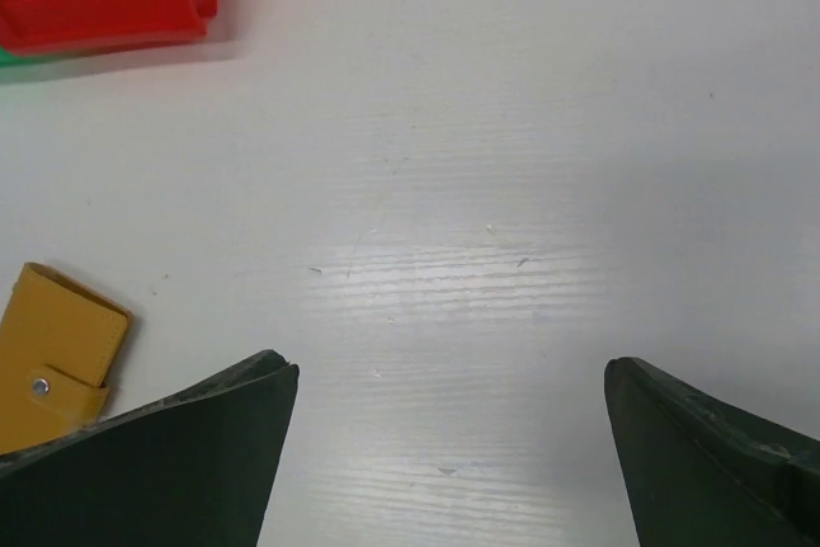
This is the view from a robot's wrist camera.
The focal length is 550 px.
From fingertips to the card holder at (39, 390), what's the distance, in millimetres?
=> About 265 mm.
